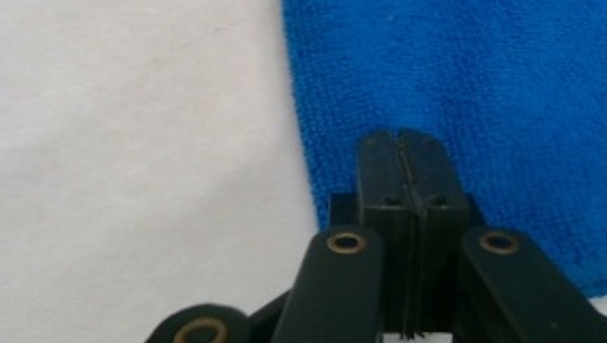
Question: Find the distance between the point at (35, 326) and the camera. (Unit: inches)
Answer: 4.4

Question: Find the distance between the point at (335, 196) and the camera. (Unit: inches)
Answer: 3.5

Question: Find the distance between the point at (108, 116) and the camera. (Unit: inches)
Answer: 4.9

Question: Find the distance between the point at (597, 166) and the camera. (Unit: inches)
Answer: 3.9

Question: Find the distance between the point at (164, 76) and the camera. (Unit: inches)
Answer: 5.0

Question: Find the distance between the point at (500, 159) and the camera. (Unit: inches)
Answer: 3.9

